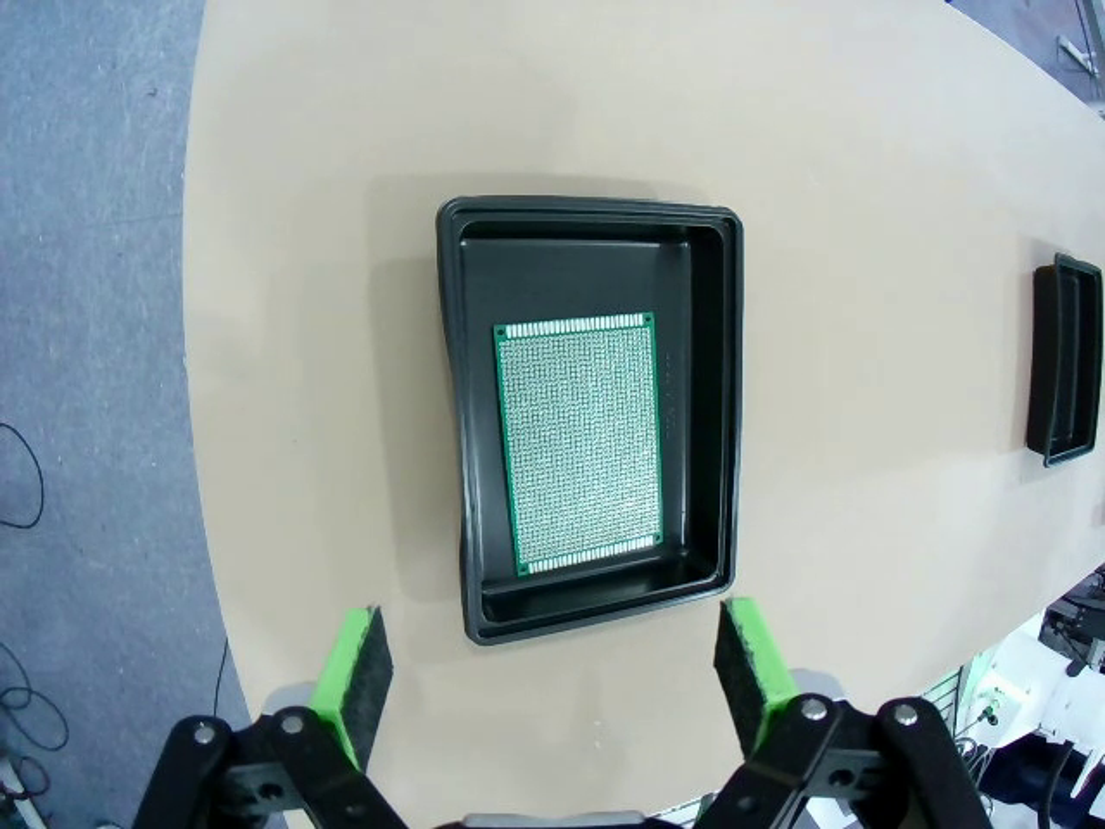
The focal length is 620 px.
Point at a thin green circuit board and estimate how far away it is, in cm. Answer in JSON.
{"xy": [577, 379], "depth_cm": 28.8}
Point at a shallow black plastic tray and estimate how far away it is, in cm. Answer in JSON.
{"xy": [520, 258], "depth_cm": 27.0}
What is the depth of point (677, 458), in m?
0.314
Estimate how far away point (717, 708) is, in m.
0.362
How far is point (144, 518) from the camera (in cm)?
98.2
